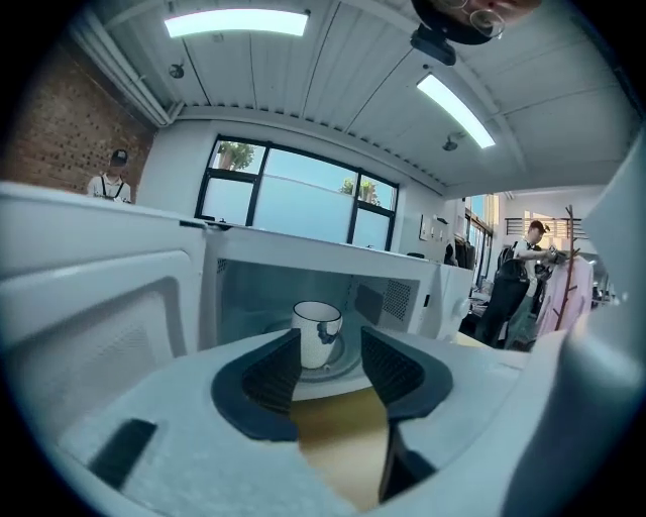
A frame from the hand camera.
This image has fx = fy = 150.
[request] Assess if pixel (312, 234) is at a larger distance from the camera than pixel (424, 267). Write 1 for yes and 0 for no.
[reply] 1
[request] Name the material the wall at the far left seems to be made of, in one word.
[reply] Brick
[request] Checking: how far is pixel (377, 303) from my camera right now?
[reply] Maybe 32.2 centimetres.
[request] How far does the white cup at (315, 332) lie from the point of view of this shot?
[reply] Somewhere near 19.6 centimetres.
[request] Estimate the distance from the camera to pixel (335, 344).
[reply] 30.1 centimetres.
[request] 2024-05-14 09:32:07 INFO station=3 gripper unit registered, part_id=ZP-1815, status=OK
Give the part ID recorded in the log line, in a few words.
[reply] Part ID ZP-1815
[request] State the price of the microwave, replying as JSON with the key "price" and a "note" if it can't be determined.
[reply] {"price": null, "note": "The price can't be told from the photo."}
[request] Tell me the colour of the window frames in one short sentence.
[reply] The window frames are black.
